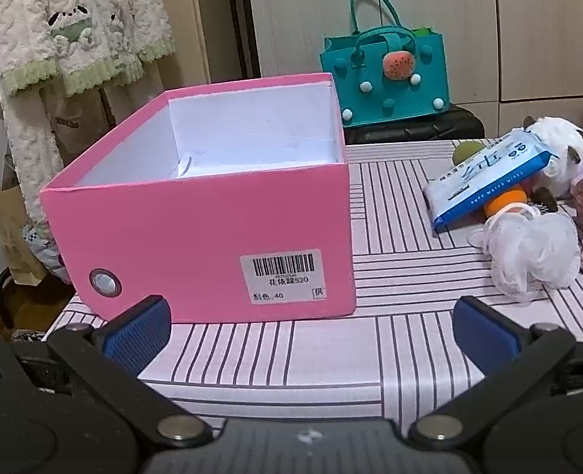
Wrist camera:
(1) What's the distance to the white bath pouf near [534, 252] from the camera position? Use a full sentence.
Solution: The distance from the camera to the white bath pouf near [534, 252] is 10.1 in.
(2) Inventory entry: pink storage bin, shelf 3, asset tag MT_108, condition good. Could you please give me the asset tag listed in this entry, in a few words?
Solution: MT_108
(3) Could you check if the blue wipes pack near [485, 180] is closer to the camera than 20 in? (yes/no)
Solution: Yes
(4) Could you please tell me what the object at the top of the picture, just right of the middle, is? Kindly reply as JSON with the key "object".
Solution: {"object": "teal handbag"}
(5) Work out how far the striped table near [361, 353] is from the camera's viewpoint. Use a full sentence.
Solution: The distance between the lens and the striped table near [361, 353] is 10.3 in.
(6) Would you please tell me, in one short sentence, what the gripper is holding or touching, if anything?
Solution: The gripper is open and doesn't appear to be holding anything.
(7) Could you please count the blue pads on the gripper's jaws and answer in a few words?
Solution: Two blue pads.
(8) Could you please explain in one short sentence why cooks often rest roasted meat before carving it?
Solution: Resting helps the meat keep more of its juices when it is cut.
